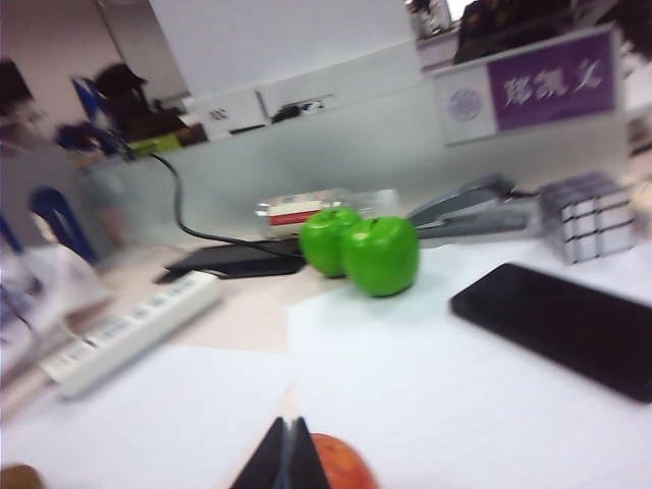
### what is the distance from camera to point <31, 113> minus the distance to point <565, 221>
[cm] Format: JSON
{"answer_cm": 342.4}

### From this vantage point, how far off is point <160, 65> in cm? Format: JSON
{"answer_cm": 499.6}

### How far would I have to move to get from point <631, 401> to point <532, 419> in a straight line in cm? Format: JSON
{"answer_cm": 5.8}

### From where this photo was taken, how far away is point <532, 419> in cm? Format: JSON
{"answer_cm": 28.9}

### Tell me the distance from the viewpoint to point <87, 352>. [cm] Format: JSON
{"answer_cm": 48.5}

